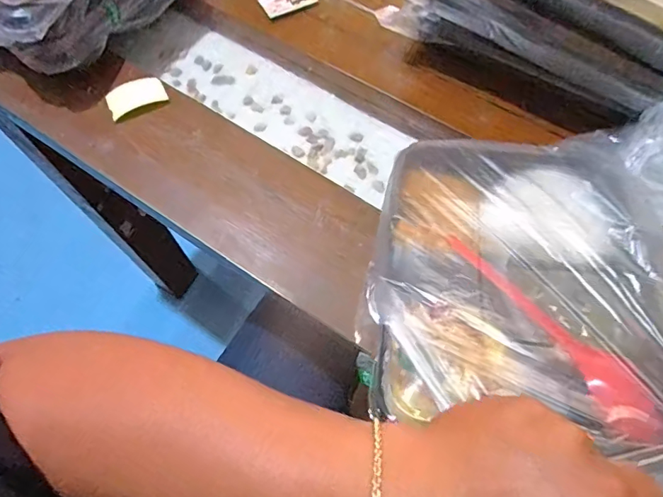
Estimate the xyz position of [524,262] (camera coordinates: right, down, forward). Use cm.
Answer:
(12.2, 0.9, 31.6)

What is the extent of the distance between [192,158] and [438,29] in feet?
0.844

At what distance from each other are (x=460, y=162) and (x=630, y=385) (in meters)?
0.184

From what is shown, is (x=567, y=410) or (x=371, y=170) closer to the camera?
(x=567, y=410)

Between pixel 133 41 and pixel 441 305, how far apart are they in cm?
40.2

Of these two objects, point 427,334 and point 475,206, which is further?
point 475,206

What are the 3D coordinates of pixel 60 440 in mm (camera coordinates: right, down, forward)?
(-119, 85, 210)

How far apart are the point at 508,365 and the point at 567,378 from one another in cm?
3.1

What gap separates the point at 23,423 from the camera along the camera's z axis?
209 mm

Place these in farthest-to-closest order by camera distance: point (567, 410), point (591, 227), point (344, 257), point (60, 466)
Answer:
point (344, 257), point (591, 227), point (567, 410), point (60, 466)

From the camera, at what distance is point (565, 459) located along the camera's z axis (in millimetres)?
198

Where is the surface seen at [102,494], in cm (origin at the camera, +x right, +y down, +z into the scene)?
(-10.0, 10.7, 20.9)

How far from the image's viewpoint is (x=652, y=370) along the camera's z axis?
10.81 inches

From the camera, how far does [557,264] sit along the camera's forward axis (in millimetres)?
317

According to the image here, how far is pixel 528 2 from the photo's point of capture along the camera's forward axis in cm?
37.2

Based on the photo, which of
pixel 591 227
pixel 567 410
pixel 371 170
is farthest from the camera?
pixel 371 170

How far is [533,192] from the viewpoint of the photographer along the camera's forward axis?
13.77 inches

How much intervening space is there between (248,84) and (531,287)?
1.169 ft

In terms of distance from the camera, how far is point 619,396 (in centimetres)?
26.5

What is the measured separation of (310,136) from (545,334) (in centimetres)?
29.9

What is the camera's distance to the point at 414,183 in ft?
1.195

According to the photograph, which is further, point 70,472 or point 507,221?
point 507,221

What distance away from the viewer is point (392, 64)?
0.484 m
